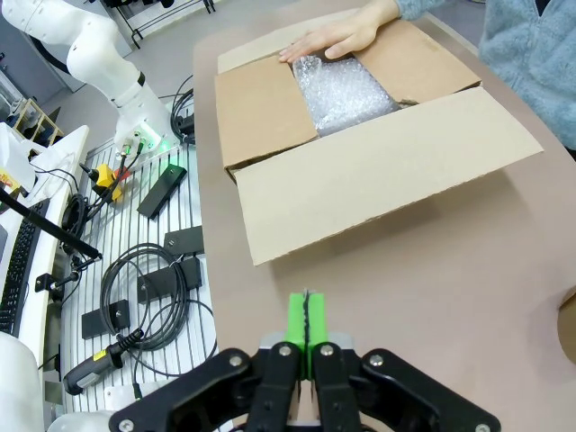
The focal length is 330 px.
Estimate the camera's range to the spot at (380, 344). (in mm) Use a full sentence. The camera sees the spot at (380, 344) at a depth of 332 mm.
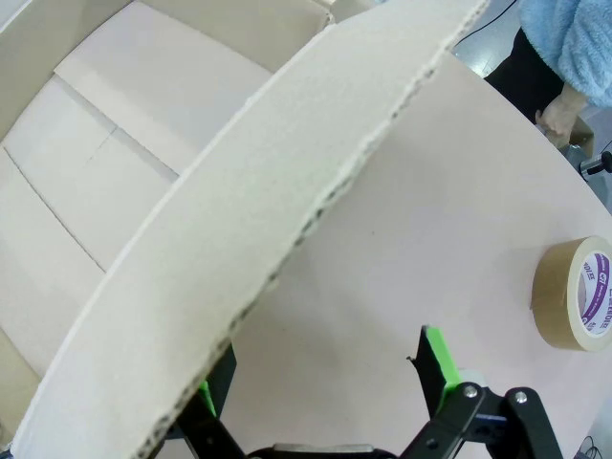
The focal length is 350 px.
Estimate the camera's range to the spot at (483, 23). (in mm) Use a full sentence. The camera sees the spot at (483, 23) at a depth of 1462 mm.
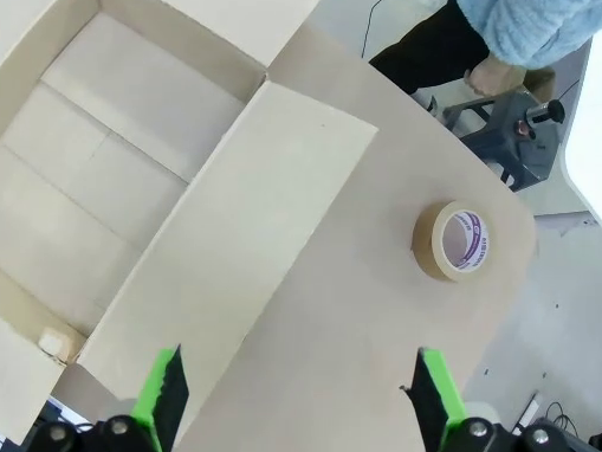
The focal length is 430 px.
Estimate the camera's range to the spot at (410, 168). (in mm) Use a full sentence. The camera sees the spot at (410, 168) at a depth of 563 mm.
